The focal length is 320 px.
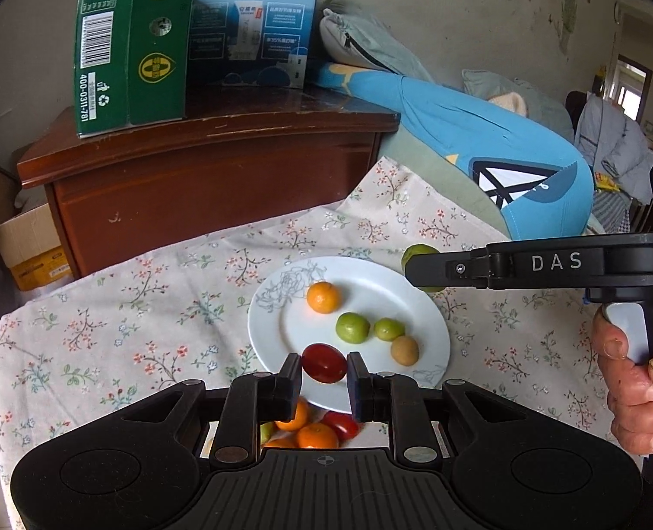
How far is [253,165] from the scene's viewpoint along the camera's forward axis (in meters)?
0.37

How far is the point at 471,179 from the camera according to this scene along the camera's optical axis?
1.207 ft

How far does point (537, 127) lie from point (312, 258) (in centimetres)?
31.3

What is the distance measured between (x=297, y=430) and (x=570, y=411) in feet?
0.97

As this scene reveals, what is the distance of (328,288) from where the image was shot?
1.039 feet

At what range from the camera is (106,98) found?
0.703 ft

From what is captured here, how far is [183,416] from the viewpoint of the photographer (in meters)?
0.07

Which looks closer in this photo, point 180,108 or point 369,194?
point 180,108

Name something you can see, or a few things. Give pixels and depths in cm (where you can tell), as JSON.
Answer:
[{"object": "white plate", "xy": [369, 287], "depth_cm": 36.6}, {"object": "brownish fruit", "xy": [405, 351], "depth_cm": 27.6}, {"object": "blue cushion", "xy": [490, 145], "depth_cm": 33.3}, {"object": "green carton", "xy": [132, 58], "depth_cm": 20.6}, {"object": "brown wooden cabinet", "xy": [205, 171], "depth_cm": 33.3}, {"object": "cardboard box", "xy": [28, 244]}]

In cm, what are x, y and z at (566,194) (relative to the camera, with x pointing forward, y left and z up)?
(27.4, -26.0, 8.2)

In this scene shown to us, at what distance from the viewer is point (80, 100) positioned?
20.1 centimetres

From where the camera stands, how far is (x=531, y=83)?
3.666 feet

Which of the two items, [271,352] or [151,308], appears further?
[151,308]

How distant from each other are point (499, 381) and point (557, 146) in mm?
265

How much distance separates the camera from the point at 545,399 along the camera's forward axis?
0.27 meters

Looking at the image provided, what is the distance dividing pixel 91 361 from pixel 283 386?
24.5 cm

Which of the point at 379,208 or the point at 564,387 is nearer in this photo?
the point at 564,387

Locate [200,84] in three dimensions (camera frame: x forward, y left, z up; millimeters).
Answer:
(479, 223, 325)
